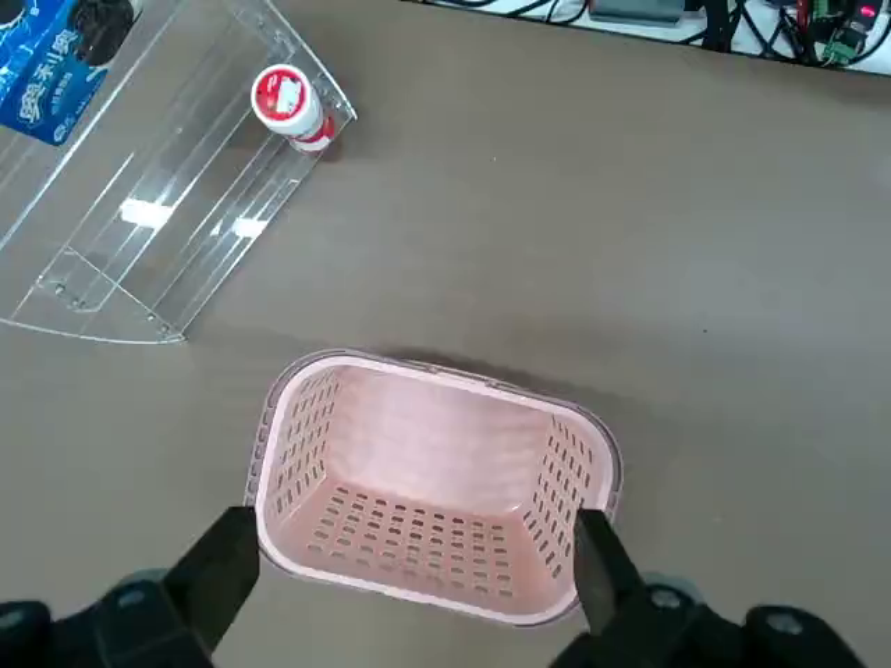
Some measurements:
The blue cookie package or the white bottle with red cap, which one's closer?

Going with the blue cookie package.

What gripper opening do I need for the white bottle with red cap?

Around 5.1 cm, I'd say.

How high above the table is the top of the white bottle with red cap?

Its top is 12.3 cm up.

